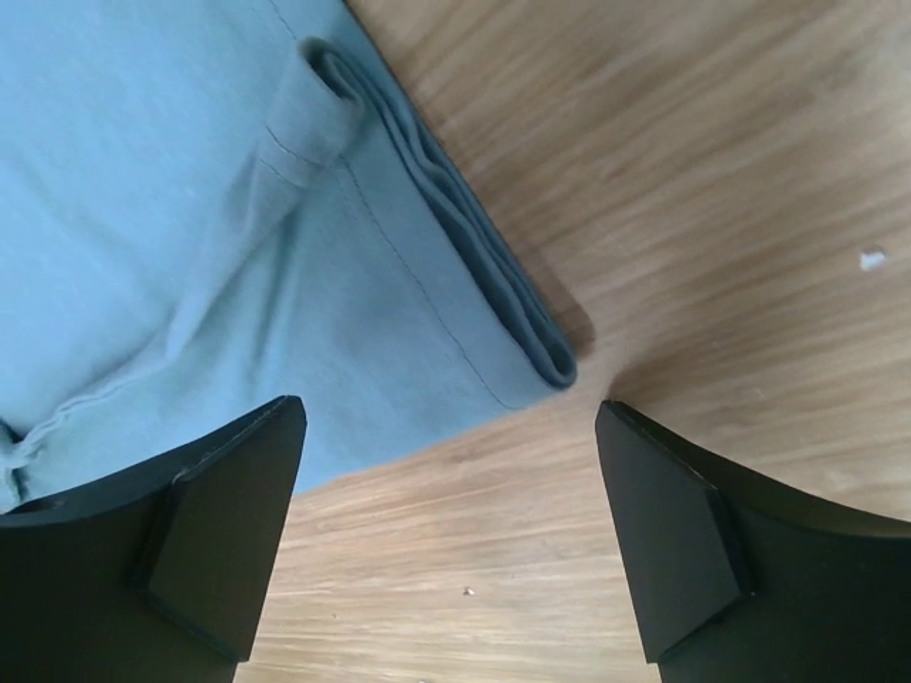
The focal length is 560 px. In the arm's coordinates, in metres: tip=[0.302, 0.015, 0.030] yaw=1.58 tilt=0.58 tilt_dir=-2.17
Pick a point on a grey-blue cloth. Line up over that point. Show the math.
Grey-blue cloth: pixel (242, 228)
Where the gripper would land: (475, 376)
Error right in the image ~ -0.076 m
Error up in the image ~ 0.034 m
Image right, in the arm's axes = (cos(yaw), sin(yaw)) = (cos(1.58), sin(1.58)) = (-0.009, 1.000)
Image up, in the arm's axes = (-sin(yaw), cos(yaw)) = (-1.000, -0.009)
Move = error right * image right + error up * image up = -0.076 * (-0.009, 1.000) + 0.034 * (-1.000, -0.009) = (-0.033, -0.076) m
Goal = tip + move = (0.302, 0.015) + (-0.033, -0.076) = (0.269, -0.061) m
Length of the move = sqrt((-0.033)**2 + (-0.076)**2) = 0.083 m
Already lined up (within 0.02 m)? 0.083 >= 0.02, so no
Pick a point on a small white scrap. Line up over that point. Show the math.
Small white scrap: pixel (871, 256)
Where the gripper would land: (475, 376)
Error right in the image ~ 0.080 m
Error up in the image ~ 0.053 m
Image right, in the arm's axes = (cos(yaw), sin(yaw)) = (cos(1.58), sin(1.58)) = (-0.009, 1.000)
Image up, in the arm's axes = (-sin(yaw), cos(yaw)) = (-1.000, -0.009)
Move = error right * image right + error up * image up = 0.080 * (-0.009, 1.000) + 0.053 * (-1.000, -0.009) = (-0.054, 0.080) m
Goal = tip + move = (0.302, 0.015) + (-0.054, 0.080) = (0.248, 0.095) m
Length of the move = sqrt((-0.054)**2 + 0.080**2) = 0.097 m
Already lined up (within 0.02 m)? 0.097 >= 0.02, so no
